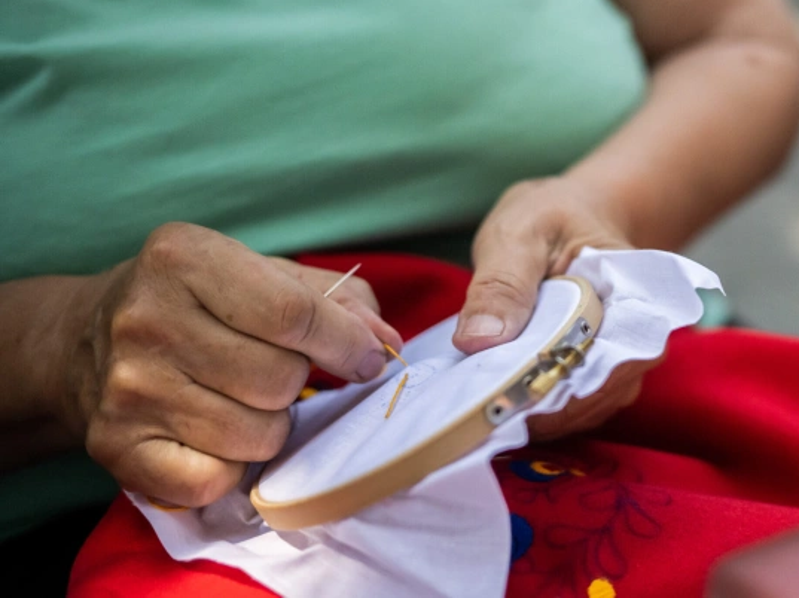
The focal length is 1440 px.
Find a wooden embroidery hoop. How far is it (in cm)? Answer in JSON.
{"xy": [453, 433], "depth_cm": 46.2}
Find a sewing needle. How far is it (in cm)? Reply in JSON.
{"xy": [342, 281], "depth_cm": 56.6}
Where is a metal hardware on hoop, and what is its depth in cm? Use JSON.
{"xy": [543, 374], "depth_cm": 48.1}
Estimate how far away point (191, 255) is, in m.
0.506
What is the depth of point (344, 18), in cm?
64.3
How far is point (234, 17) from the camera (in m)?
0.629
